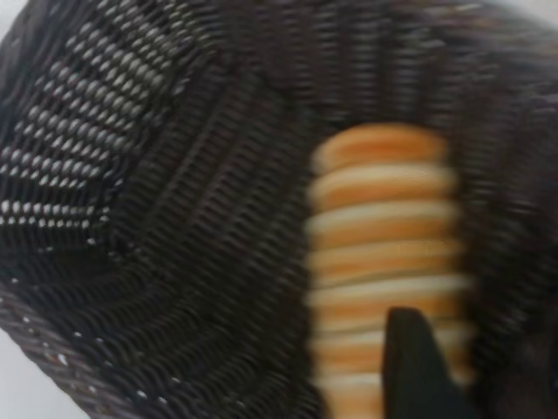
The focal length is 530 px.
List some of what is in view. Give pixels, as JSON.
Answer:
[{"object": "bread", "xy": [383, 253]}]

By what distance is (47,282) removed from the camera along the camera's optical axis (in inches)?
10.00

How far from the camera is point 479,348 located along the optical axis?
253mm

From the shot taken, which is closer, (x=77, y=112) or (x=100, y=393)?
(x=100, y=393)

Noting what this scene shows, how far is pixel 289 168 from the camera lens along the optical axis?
0.963ft

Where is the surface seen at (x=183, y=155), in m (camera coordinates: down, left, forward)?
(-0.035, 0.054, 0.317)

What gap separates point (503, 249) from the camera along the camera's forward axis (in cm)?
25.6

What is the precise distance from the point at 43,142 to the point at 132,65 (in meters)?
0.06

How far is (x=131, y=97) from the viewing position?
29.8 centimetres

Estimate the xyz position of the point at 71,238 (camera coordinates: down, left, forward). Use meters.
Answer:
(0.014, 0.115, 0.304)

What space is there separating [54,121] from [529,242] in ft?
0.79

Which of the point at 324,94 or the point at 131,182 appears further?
the point at 131,182

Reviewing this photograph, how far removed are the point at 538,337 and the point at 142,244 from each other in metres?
0.22

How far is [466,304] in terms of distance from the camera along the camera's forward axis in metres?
0.26

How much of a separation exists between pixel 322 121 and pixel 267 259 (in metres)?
0.08

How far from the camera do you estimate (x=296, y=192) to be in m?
0.29

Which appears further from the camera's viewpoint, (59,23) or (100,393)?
(59,23)

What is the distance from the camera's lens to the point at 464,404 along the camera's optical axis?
0.09 metres
